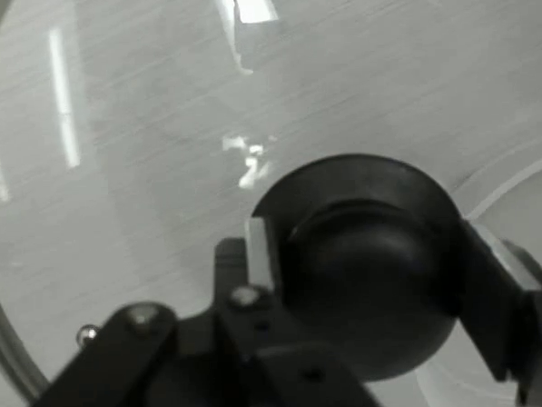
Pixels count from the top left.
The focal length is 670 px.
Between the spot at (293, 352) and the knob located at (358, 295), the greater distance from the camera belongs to the knob located at (358, 295).
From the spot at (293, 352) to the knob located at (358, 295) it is 2 inches.
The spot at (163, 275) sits 18 inches from the camera.
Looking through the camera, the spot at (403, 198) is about 6 inches away.
